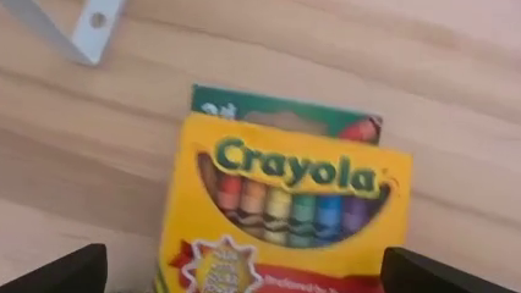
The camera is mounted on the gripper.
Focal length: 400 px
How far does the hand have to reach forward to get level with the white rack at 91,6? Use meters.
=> 0.083 meters forward.
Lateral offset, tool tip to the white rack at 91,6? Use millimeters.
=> Something like 61 millimeters left.
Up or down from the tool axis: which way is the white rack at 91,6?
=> Go up.
